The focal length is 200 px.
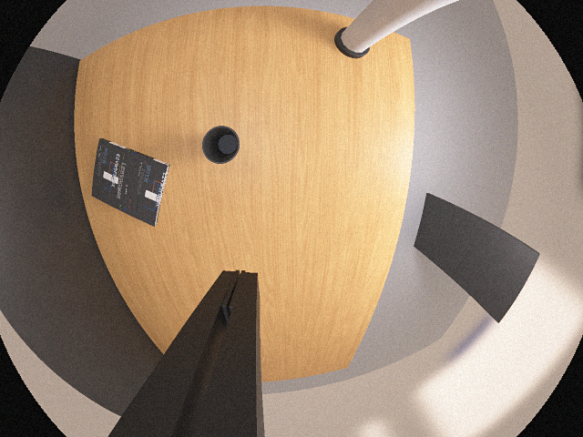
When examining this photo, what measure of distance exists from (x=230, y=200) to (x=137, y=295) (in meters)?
0.516

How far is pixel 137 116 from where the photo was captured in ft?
1.043

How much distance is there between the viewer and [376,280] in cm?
63.1

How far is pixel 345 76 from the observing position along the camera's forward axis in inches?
14.43

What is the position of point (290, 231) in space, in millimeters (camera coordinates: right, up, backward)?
(-3, -34, -498)

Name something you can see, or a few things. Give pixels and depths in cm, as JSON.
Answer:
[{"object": "cup", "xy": [220, 145], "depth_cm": 38.6}, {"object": "book", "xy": [129, 180], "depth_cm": 36.0}]

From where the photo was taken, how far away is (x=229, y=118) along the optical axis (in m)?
0.370

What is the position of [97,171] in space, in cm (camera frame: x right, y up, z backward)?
(-52.1, 12.6, -32.6)

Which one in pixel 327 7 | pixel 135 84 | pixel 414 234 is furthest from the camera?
pixel 414 234

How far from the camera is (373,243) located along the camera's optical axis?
560 mm

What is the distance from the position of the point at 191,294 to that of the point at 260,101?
0.574m

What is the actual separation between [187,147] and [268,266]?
372 mm

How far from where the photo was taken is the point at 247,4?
0.757m

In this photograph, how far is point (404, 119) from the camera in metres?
0.426

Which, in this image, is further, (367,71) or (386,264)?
(386,264)

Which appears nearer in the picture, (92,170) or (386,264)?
(92,170)

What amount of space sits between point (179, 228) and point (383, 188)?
55.2 centimetres

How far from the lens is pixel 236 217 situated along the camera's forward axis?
18.08 inches
